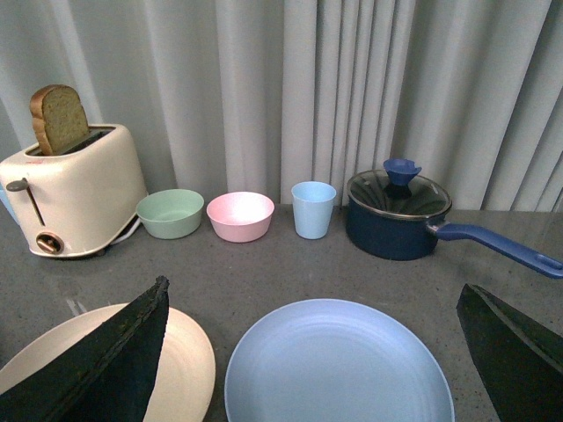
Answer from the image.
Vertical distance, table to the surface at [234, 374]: 28 millimetres
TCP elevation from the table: 279 millimetres
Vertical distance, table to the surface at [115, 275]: 0 millimetres
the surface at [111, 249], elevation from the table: 0 millimetres
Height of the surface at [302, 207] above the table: 66 millimetres
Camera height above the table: 348 millimetres
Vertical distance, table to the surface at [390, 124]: 176 millimetres
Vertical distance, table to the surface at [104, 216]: 64 millimetres
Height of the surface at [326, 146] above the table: 131 millimetres
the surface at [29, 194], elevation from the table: 129 millimetres
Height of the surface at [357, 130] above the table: 162 millimetres
